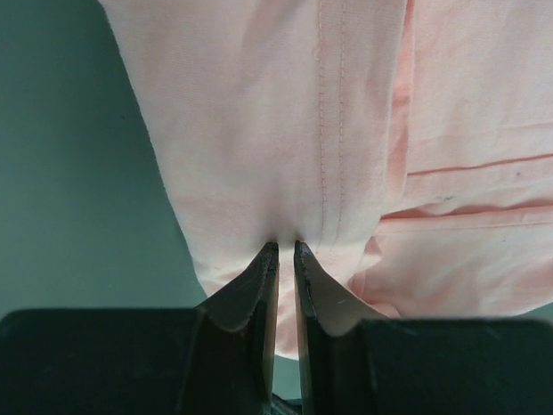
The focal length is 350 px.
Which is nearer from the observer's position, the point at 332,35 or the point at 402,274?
the point at 332,35

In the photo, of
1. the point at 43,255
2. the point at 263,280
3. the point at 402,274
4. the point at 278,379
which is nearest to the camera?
the point at 263,280

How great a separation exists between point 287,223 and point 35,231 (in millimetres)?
123

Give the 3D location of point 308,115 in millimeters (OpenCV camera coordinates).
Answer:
(11, -32, 121)

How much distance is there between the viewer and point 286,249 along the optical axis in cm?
15.3

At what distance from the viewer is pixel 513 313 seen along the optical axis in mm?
217

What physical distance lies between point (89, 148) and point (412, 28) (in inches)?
5.32

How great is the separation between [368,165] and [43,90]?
0.413 feet

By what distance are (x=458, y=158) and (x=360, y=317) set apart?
4.69 inches

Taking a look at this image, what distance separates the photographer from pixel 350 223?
148 millimetres

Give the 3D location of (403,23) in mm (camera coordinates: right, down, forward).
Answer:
(44, -64, 119)

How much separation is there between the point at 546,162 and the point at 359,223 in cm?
10.1

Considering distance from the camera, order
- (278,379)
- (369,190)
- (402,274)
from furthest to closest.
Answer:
(278,379), (402,274), (369,190)

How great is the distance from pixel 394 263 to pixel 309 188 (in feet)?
0.321

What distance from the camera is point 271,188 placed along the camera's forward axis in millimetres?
133

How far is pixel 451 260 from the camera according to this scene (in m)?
0.204

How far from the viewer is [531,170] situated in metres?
0.165

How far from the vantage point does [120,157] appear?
0.495 feet

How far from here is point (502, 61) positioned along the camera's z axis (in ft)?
0.443

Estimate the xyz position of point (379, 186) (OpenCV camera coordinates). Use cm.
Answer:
(4.3, -0.9, 14.2)

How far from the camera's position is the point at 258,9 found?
0.101 metres

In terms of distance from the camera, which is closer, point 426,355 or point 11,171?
point 426,355

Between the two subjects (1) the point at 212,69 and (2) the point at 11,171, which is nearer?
(1) the point at 212,69
